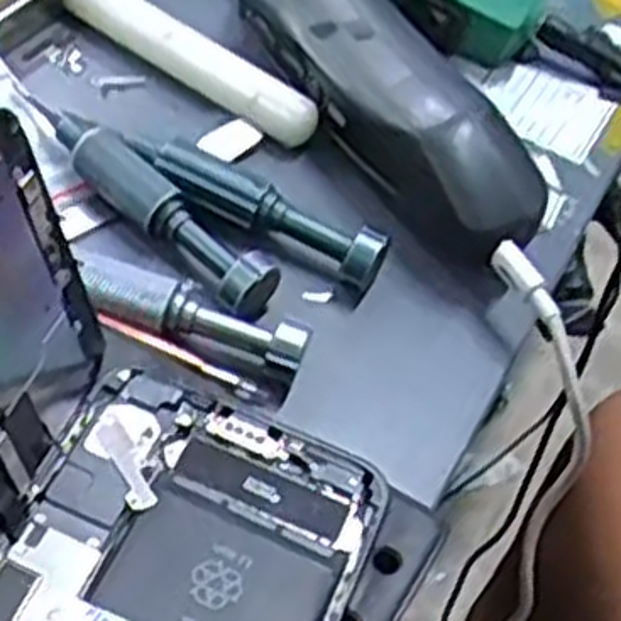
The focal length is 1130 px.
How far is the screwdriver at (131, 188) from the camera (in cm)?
33.3
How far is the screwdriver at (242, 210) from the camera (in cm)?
33.4
